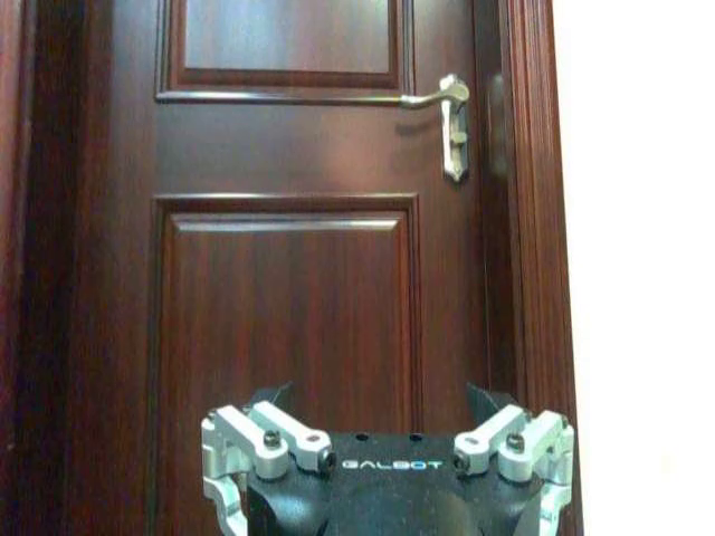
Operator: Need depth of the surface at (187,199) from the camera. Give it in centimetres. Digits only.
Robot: 61.2
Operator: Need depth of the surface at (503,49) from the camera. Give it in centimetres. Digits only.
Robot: 57.9
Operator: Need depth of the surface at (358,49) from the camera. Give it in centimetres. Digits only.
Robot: 66.2
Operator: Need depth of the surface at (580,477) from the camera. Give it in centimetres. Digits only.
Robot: 49.9
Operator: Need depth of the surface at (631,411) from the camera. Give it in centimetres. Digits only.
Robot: 54.8
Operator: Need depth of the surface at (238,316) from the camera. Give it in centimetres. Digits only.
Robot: 60.8
